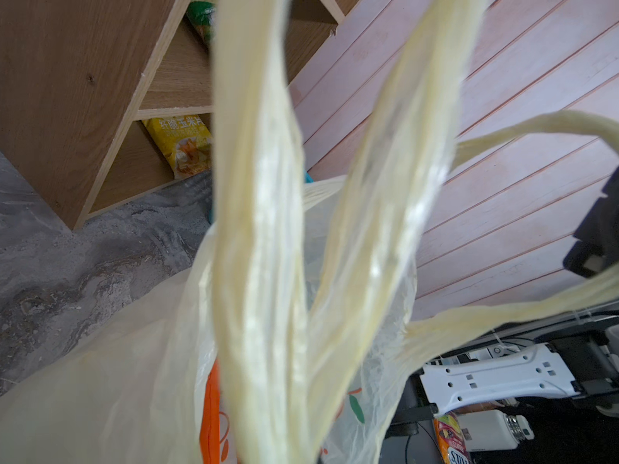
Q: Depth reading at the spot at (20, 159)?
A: Approx. 24.4 cm.
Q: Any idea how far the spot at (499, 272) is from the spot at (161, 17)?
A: Approx. 75.5 cm.
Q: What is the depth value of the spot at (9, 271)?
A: Approx. 21.1 cm.
